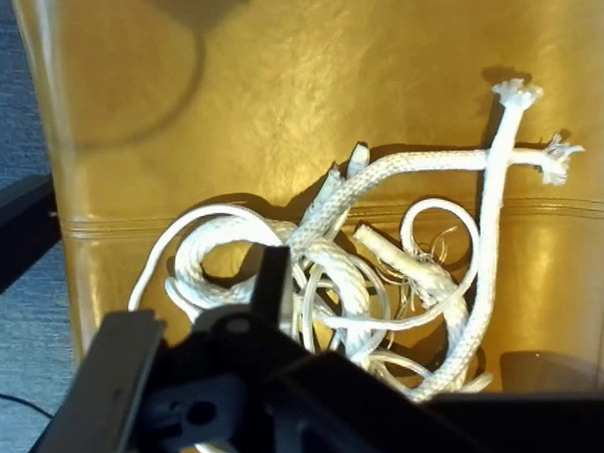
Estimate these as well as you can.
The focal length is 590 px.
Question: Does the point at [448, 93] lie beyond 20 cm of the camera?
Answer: Yes.

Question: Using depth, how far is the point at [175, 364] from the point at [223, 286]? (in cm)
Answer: In the real scene, the point at [175, 364] and the point at [223, 286] are separated by 31.3 cm, point to point.

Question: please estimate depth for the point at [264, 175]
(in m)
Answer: The point at [264, 175] sits 0.399 m from the camera.

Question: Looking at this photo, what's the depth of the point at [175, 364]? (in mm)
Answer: In this image, the depth of the point at [175, 364] is roughly 112 mm.

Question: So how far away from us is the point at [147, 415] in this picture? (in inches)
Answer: The range from the camera to the point at [147, 415] is 4.0 in.

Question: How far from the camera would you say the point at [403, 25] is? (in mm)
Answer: From where the picture was taken, the point at [403, 25] is about 366 mm away.

